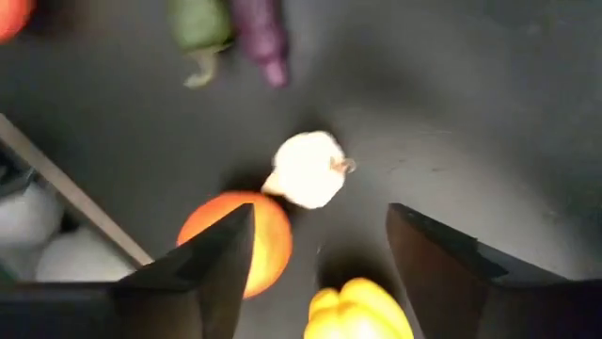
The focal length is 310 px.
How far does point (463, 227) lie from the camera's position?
0.726 ft

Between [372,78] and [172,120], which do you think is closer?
[372,78]

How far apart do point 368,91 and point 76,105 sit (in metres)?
0.227

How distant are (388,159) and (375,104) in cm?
3.9

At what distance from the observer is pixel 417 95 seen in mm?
196

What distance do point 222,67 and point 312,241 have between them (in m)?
0.148

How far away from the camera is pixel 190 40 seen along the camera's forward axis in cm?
17.4

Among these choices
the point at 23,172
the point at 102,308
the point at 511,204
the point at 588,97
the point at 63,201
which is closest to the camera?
the point at 102,308

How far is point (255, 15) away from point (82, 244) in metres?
0.270

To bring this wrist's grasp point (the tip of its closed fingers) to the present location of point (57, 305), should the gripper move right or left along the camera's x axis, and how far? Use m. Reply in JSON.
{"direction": "left", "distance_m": 0.039}

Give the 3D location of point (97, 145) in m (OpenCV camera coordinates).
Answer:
(-0.167, -0.019, 0.253)

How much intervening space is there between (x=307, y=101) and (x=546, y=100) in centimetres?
14.7

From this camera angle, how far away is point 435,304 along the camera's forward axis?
3.05 inches

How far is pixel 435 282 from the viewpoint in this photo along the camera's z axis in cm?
7.7

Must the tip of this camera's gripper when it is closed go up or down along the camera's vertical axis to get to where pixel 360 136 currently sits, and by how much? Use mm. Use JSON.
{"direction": "up", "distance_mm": 41}

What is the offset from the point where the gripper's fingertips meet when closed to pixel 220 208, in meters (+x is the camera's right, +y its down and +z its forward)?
(-0.062, 0.007, 0.091)

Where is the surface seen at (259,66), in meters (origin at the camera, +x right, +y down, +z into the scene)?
(-0.025, -0.062, 0.188)

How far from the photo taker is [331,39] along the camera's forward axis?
194 mm

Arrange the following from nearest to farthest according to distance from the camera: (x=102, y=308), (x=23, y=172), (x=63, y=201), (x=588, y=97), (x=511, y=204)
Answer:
(x=102, y=308), (x=588, y=97), (x=511, y=204), (x=23, y=172), (x=63, y=201)

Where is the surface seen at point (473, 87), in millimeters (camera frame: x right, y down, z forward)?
(108, -50, 189)

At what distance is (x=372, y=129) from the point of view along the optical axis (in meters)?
0.209

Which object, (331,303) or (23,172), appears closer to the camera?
(331,303)

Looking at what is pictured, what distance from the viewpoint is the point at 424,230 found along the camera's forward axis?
3.25 inches

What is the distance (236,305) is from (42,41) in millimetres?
264

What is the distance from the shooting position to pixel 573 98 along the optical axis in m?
0.182

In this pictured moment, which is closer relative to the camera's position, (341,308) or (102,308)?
(102,308)

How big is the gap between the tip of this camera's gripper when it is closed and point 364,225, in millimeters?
133
